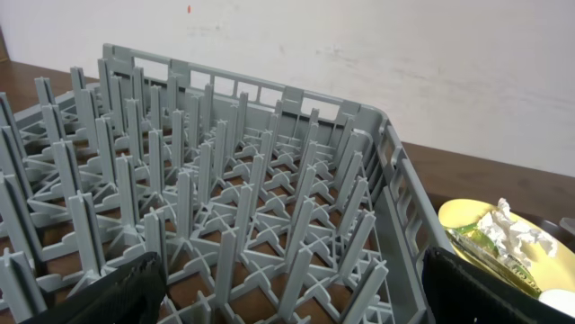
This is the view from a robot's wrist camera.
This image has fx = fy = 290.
Prompt: how to center the jaws on the plate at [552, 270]? left or right, up or down, how much
Response: Right by 13.1 in and down by 8.3 in.

